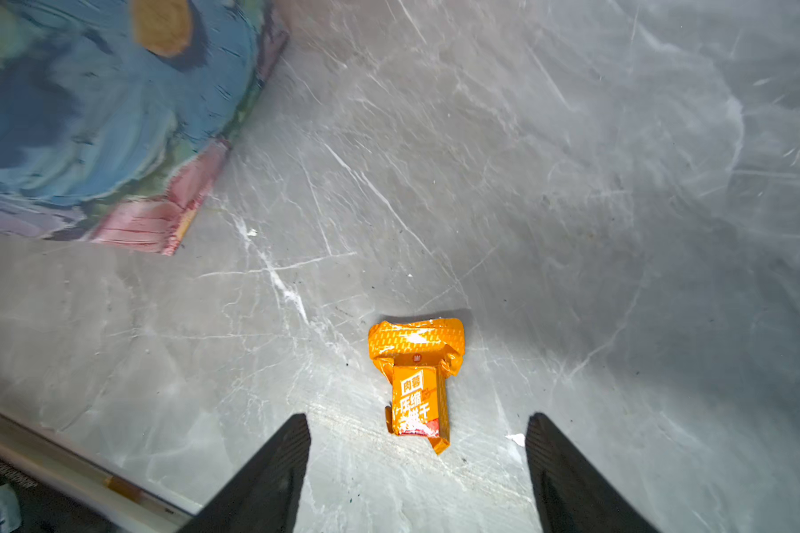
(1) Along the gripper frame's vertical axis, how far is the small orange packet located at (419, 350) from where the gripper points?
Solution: Down: 2.2 inches.
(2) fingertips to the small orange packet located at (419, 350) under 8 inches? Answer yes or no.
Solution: Yes.
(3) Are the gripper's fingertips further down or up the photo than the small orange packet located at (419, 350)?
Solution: Down.
